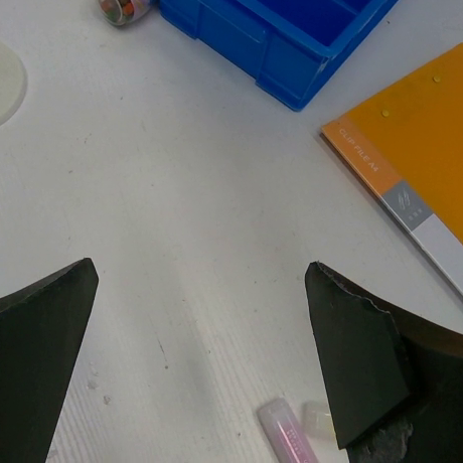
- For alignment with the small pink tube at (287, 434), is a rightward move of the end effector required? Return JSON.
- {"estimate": true}
